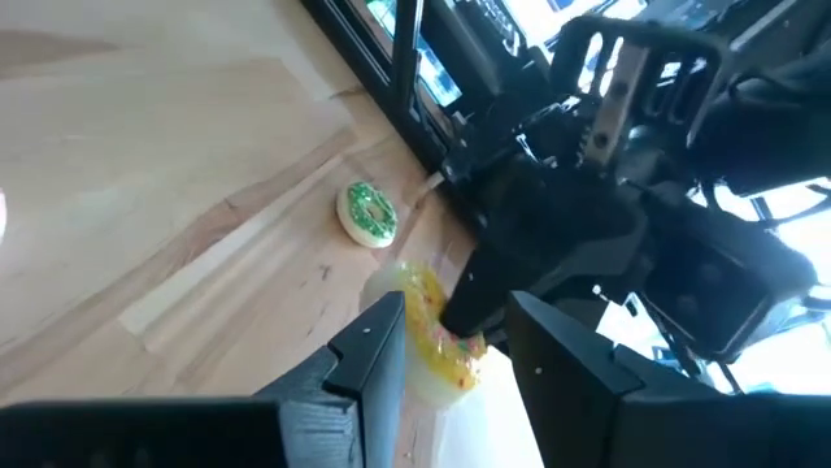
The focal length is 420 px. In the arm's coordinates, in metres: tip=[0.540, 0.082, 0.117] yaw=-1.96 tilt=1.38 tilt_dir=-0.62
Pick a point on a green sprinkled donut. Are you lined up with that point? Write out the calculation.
Green sprinkled donut: pixel (368, 216)
Going straight down, the gripper lands at: (212, 445)
Gap right in the image ≈ 0.031 m
Gap up in the image ≈ 0.159 m
Image right, in the arm's axes = (cos(yaw), sin(yaw)) = (cos(-1.96), sin(-1.96)) = (-0.379, -0.925)
Image up, in the arm's axes = (-sin(yaw), cos(yaw)) = (0.925, -0.379)
Move = gap right × image right + gap up × image up = 0.031 × (-0.379, -0.925) + 0.159 × (0.925, -0.379) = (0.135, -0.089) m
New position = tip + move = (0.540, 0.082) + (0.135, -0.089) = (0.675, -0.007) m
Length of the move = √(0.135² + (-0.089)²) = 0.162 m
Lined up (within 0.02 m)? 0.162 ≥ 0.02, so no
